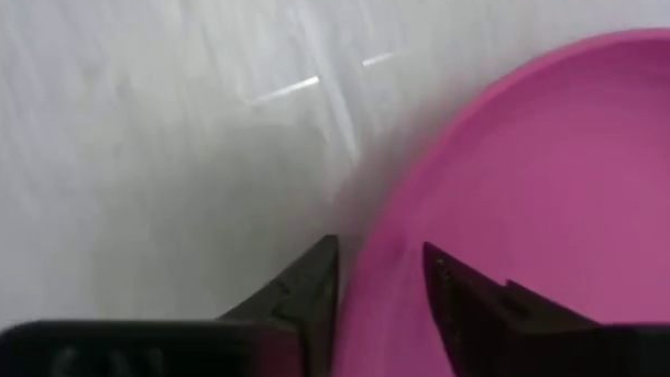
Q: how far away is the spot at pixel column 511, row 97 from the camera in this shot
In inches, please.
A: 4.1
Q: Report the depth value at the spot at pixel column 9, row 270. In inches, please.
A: 3.7
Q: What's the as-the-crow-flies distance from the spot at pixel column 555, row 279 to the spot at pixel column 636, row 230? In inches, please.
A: 1.4
